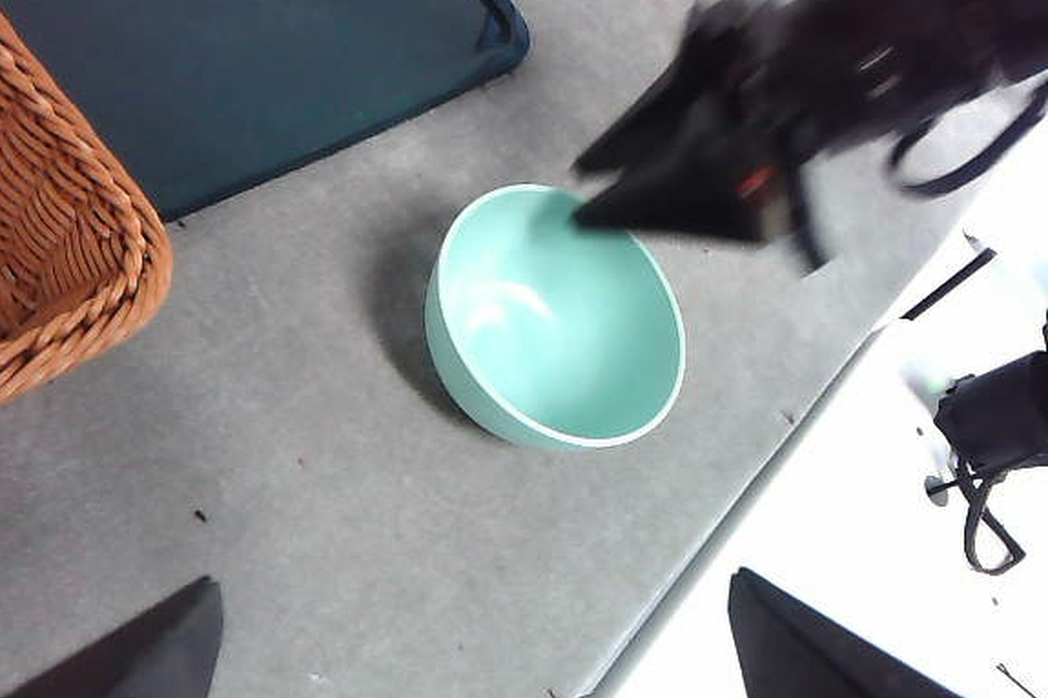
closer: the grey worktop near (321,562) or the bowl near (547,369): the grey worktop
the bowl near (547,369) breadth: 11.6 centimetres
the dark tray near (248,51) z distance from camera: 38.3 centimetres
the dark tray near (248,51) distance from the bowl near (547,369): 20.1 centimetres
